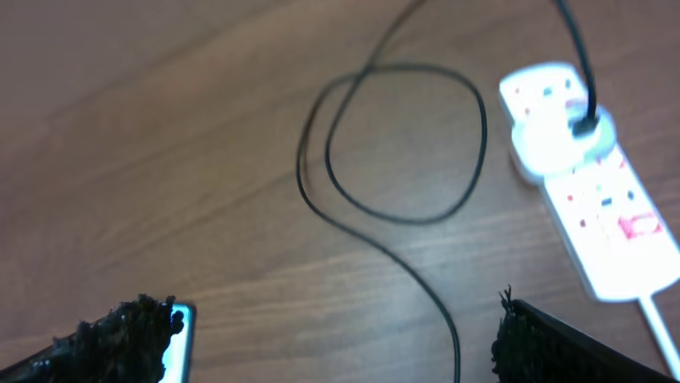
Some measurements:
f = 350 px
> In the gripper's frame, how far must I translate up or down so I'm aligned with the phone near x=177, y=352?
It's 26.0 cm down in the gripper's frame.
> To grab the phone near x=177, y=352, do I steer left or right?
Going by the photo, left.
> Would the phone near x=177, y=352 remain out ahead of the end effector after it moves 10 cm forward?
Yes.
